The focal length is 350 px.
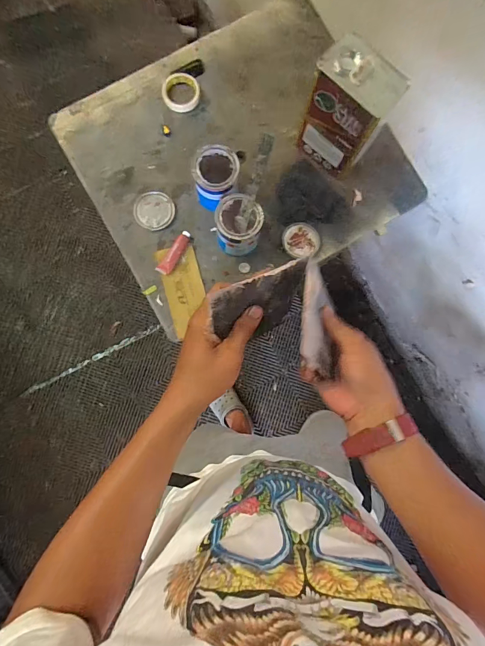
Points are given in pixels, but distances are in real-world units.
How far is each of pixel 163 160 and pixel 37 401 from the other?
113.0 centimetres

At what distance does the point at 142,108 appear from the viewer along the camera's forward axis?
90.4cm

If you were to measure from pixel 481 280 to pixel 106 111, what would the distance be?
42.17 inches

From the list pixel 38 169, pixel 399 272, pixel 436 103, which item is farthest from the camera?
pixel 38 169

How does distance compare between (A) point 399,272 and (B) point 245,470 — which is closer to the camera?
(B) point 245,470

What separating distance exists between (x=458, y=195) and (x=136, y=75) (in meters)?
0.877

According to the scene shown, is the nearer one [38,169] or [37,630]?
[37,630]

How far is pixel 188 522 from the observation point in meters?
0.358

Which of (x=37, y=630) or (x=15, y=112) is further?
(x=15, y=112)

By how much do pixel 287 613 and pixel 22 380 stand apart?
1550mm

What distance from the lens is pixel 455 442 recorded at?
1.520 metres

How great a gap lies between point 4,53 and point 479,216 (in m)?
1.969

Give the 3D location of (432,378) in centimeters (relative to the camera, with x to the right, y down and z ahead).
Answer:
(79.1, 22.9, 143.9)

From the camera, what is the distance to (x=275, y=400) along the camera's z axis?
1.458 m

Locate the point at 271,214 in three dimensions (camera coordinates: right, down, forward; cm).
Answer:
(7.4, -27.5, 87.7)

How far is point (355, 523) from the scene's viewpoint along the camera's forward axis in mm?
362

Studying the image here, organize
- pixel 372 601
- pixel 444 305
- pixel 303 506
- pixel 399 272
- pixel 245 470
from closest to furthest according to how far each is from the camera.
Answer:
pixel 372 601, pixel 303 506, pixel 245 470, pixel 444 305, pixel 399 272

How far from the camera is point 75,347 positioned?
146.6 cm

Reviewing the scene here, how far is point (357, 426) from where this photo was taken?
1.256ft

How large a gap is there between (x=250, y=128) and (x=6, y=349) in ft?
4.305

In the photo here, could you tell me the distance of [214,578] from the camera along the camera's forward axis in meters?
0.259

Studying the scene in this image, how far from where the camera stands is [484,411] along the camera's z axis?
1.201m

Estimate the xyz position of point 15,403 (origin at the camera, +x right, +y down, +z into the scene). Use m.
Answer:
(-0.944, 0.334, 1.441)
